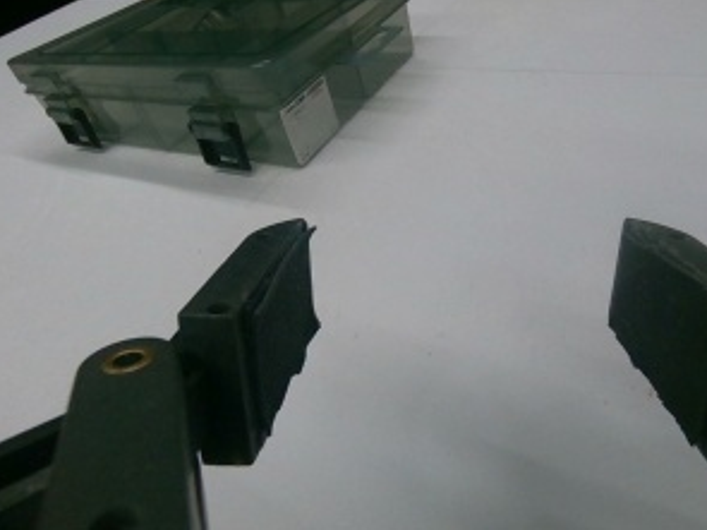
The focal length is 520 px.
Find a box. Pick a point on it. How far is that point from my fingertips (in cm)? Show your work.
Where the fingertips would meet: pixel (462, 272), depth ~ 11.2 cm
Box: pixel (226, 70), depth ~ 21.6 cm
Forward = object depth - fingertip depth = 21.6 - 11.2 = 10.4 cm
Right of the fingertips ~ -9.0 cm
Down from the fingertips ~ -7.8 cm
Total distance = sqrt(forward**2 + right**2 + down**2) = sqrt(10.4**2 + (-9.0)**2 + (-7.8)**2) = 15.8 cm
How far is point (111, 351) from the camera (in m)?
0.068
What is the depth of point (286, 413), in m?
0.150
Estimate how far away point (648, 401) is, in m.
0.133
